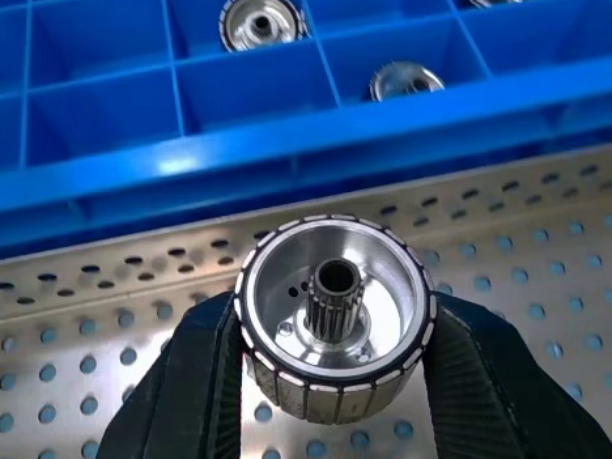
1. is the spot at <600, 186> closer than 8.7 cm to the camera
No
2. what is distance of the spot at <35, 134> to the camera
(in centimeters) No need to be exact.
19 cm
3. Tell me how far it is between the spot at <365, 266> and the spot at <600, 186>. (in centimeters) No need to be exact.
15 cm
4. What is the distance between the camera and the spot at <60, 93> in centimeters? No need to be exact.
19 cm
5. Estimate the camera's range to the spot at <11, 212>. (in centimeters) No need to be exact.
15 cm
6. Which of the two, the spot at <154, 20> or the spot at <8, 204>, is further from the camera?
The spot at <154, 20>
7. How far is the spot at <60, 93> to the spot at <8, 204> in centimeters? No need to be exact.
6 cm
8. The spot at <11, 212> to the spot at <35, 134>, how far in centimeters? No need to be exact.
5 cm
